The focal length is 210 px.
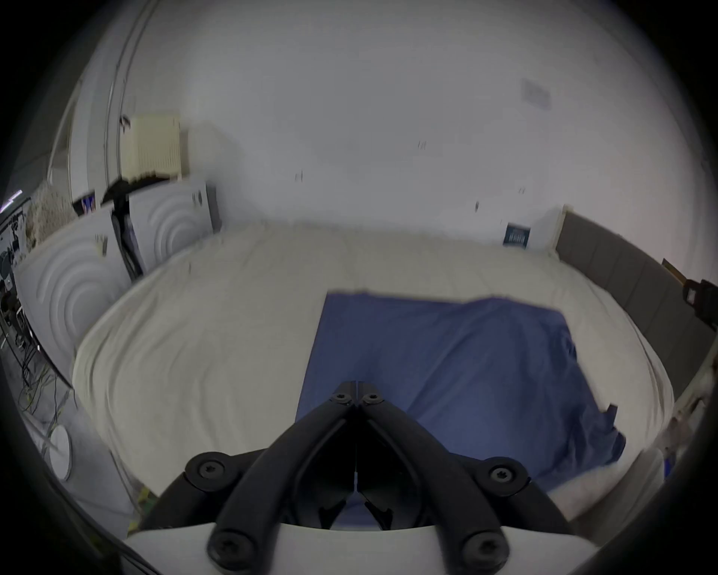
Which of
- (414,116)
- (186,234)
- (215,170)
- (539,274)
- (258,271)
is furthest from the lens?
(215,170)

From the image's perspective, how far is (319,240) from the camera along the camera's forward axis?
0.836 meters

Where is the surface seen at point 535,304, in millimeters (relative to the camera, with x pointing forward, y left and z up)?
(496, -528, -48)

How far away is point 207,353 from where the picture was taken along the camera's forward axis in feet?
1.078

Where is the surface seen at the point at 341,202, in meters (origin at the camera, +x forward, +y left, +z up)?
(1.093, 0.098, 0.468)

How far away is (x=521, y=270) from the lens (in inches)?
27.99

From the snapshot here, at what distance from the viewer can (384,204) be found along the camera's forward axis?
1068mm

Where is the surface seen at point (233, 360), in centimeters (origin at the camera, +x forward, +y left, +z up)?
(32.8, 22.8, -12.9)

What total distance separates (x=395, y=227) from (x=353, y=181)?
0.335m

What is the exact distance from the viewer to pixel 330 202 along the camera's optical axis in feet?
3.601

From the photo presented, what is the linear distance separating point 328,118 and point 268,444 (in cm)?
125.3

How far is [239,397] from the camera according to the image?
10.64 inches

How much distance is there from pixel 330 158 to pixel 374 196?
31.1 centimetres

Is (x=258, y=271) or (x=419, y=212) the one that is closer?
(x=258, y=271)

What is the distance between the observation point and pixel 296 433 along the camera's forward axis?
6.2 cm

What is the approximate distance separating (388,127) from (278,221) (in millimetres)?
813

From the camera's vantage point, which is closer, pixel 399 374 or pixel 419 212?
pixel 399 374

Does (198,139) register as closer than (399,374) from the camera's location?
No

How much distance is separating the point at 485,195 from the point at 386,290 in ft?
2.947

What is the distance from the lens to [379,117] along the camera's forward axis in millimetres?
832

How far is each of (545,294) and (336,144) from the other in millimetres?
1136

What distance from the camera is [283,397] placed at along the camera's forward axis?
0.283m

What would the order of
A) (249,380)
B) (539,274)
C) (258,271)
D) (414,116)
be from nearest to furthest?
(249,380), (258,271), (539,274), (414,116)
